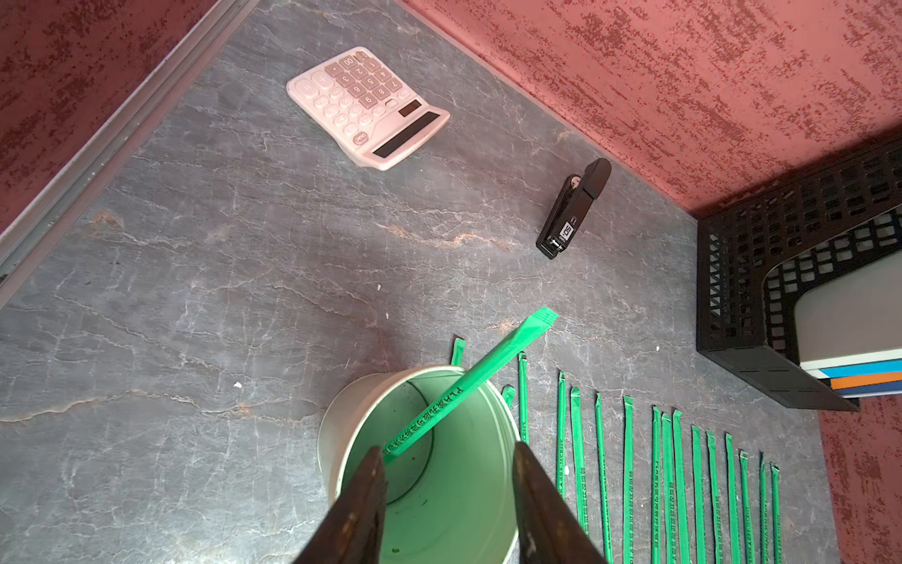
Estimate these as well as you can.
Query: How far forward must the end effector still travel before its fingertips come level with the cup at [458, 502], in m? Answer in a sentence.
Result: The along-axis distance from the fingertips to the cup at [458, 502] works out to 0.069 metres.
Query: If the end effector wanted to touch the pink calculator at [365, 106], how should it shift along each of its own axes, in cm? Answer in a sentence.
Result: In the end effector's own frame, reaching the pink calculator at [365, 106] takes a move of 9.1 centimetres left, 8.9 centimetres up and 33.3 centimetres forward.
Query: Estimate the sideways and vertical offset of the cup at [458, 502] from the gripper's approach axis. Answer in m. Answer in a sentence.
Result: Aligning the claw with the cup at [458, 502] in the tool frame takes 0.008 metres right and 0.141 metres down.
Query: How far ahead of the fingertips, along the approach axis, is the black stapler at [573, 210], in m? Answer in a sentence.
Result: Looking down the gripper's axis, the fingertips are behind the black stapler at [573, 210] by 0.348 metres.
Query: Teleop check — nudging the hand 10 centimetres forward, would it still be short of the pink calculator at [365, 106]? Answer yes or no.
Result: Yes.
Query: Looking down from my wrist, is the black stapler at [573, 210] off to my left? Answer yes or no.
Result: No.
